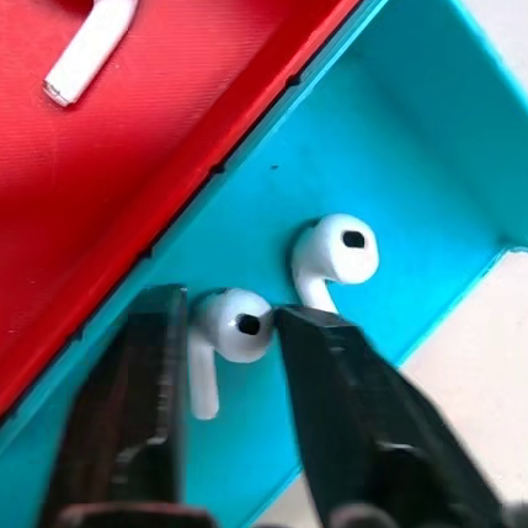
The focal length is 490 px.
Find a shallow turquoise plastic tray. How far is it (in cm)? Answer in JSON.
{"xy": [441, 166], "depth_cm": 11.1}
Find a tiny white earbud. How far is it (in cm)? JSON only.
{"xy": [336, 250], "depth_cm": 10.1}
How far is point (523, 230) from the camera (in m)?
0.113
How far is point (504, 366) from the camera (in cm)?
12.9
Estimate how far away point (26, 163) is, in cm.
9.2
